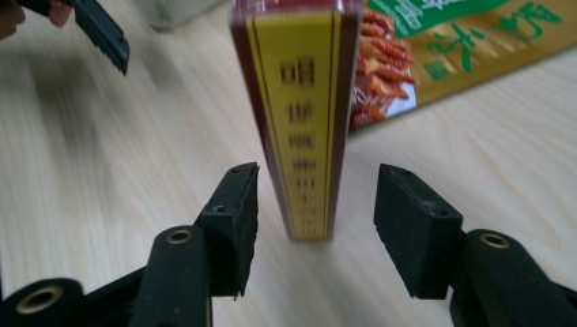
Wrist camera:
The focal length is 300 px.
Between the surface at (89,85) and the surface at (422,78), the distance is 254 millimetres.
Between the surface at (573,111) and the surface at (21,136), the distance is 368 millimetres.
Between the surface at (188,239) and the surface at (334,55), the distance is 52 millimetres.
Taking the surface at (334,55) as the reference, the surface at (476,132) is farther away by 109 millimetres.
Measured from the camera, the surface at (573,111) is 176 millimetres away.
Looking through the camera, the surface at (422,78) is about 195 millimetres away.
